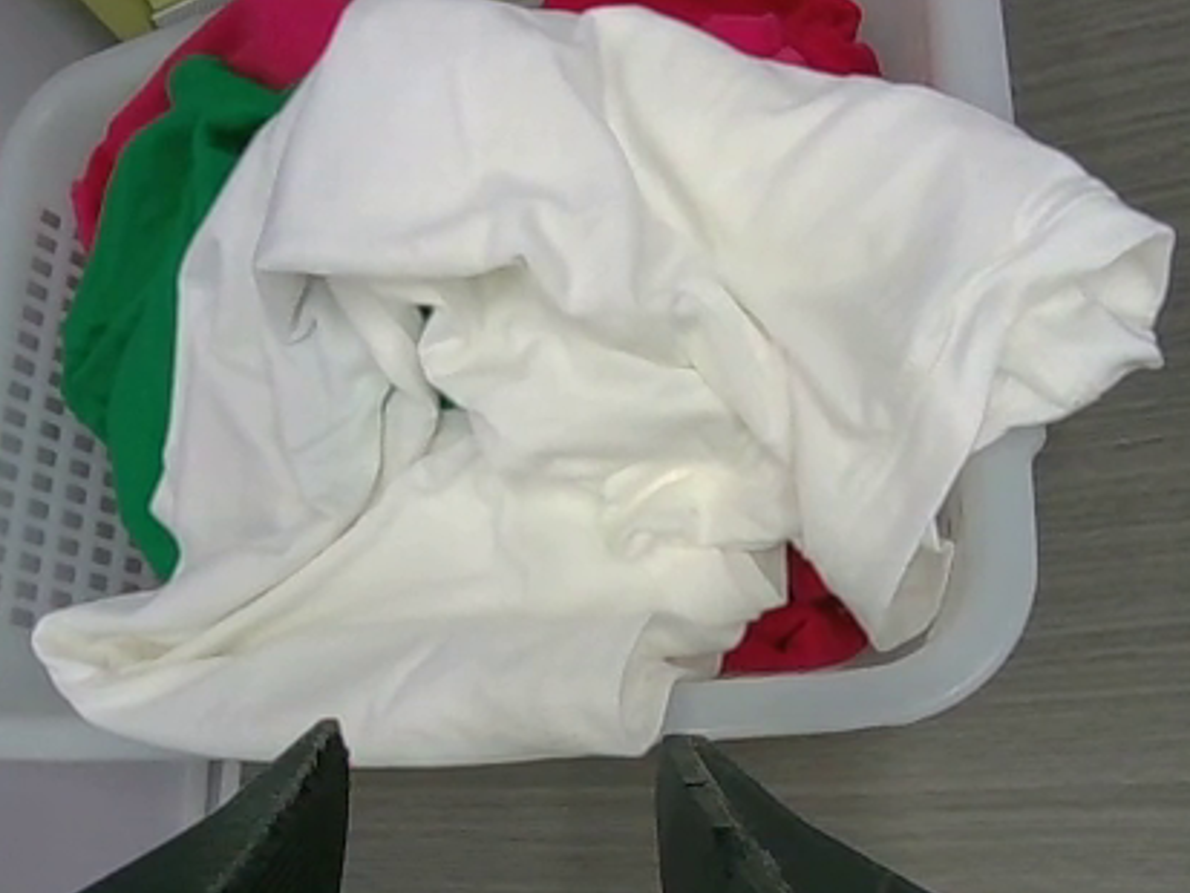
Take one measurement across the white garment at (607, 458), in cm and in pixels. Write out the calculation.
Real span ≈ 18.5 cm
Edge pixels: (525, 756), (722, 48)
Span in the image = √((722 − 525)² + (756 − 48)²) = 735 px
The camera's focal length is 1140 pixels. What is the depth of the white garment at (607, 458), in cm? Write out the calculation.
Depth = focal length × real span ÷ span in the image = 1140 × 18.5 ÷ 735 = 28.7 cm
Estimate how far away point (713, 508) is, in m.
0.298
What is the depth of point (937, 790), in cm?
34.0
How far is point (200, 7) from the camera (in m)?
0.450
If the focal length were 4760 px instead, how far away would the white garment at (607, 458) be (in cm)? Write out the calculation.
Depth = focal length × real span ÷ span in the image = 4760 × 18.5 ÷ 735 = 119.8 cm
